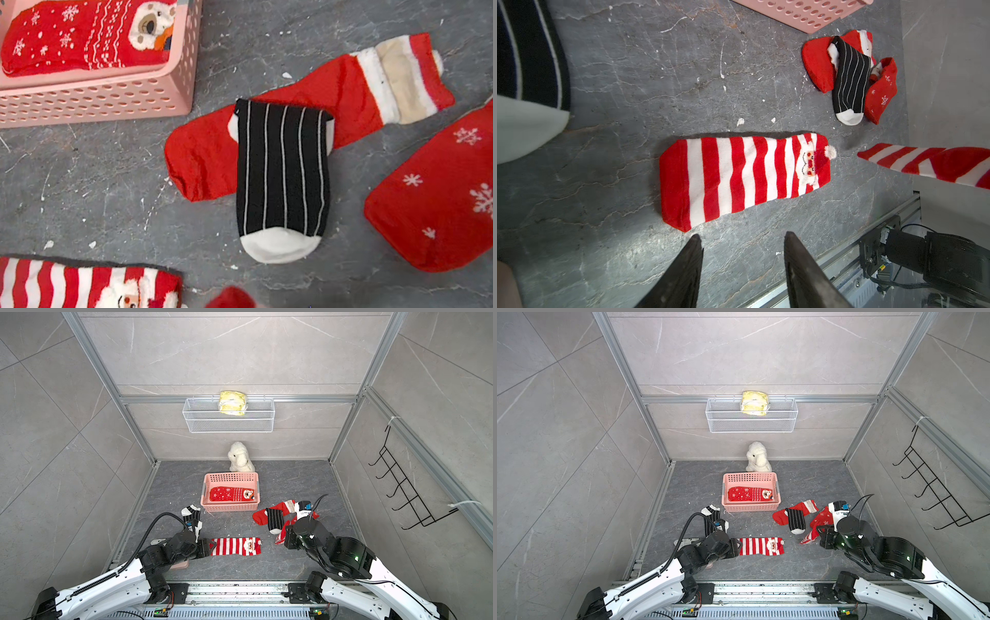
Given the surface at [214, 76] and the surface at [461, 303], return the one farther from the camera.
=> The surface at [214, 76]
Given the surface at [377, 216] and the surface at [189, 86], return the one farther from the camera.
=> The surface at [189, 86]
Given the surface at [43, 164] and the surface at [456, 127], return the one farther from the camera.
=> The surface at [43, 164]
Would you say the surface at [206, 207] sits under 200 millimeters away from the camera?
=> No
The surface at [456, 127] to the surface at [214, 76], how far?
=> 215 millimeters
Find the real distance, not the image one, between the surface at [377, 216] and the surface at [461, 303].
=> 80 millimeters
